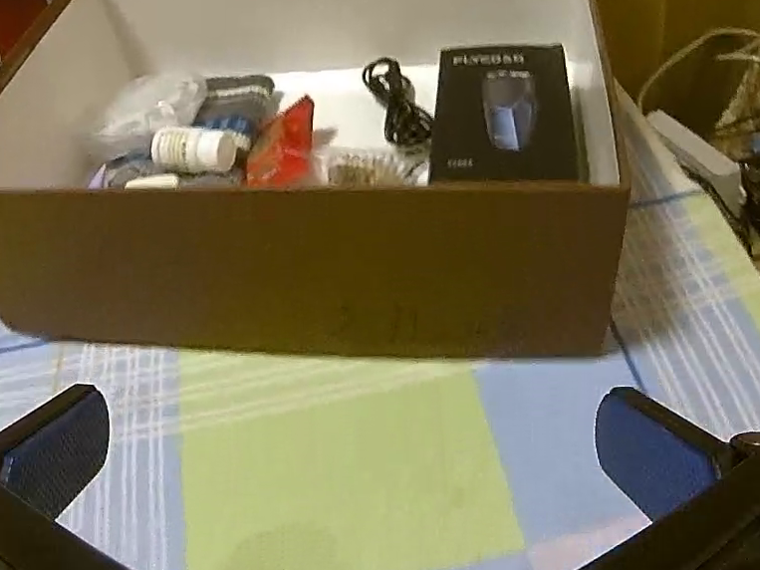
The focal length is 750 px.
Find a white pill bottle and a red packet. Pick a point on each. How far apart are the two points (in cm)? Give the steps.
White pill bottle: at (196, 148), depth ~ 43.6 cm
Red packet: at (281, 143), depth ~ 44.5 cm
Gap across the image ~ 5.0 cm
Depth gap = 44.5 - 43.6 = 0.9 cm
Total distance = sqrt(gap across the image**2 + depth gap**2) = sqrt(5.0**2 + 0.9**2) = 5.1 cm
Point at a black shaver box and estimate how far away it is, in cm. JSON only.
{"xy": [510, 119], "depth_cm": 40.2}
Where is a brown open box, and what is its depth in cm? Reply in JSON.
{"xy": [276, 263], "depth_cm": 32.0}
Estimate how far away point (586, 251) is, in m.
0.29
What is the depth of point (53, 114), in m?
0.46
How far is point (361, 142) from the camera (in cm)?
47.8
